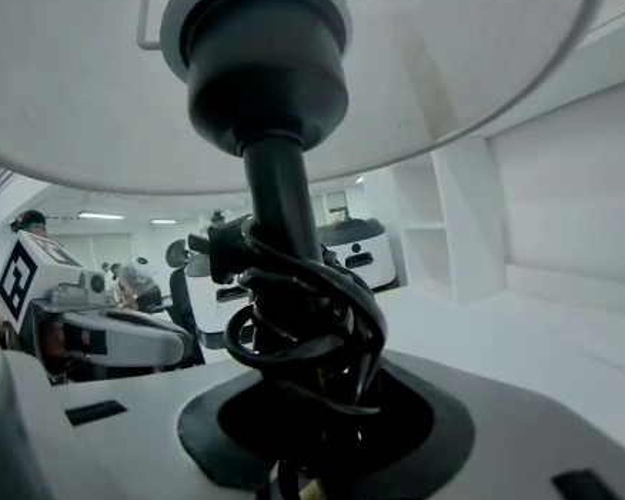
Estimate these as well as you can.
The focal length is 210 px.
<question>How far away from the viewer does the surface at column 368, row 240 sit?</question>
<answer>119.4 centimeters.</answer>
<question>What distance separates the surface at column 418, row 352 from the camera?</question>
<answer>43.9 centimeters.</answer>
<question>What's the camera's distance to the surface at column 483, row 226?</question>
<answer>53.5 centimeters.</answer>
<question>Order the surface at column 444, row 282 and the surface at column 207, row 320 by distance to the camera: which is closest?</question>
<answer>The surface at column 444, row 282.</answer>
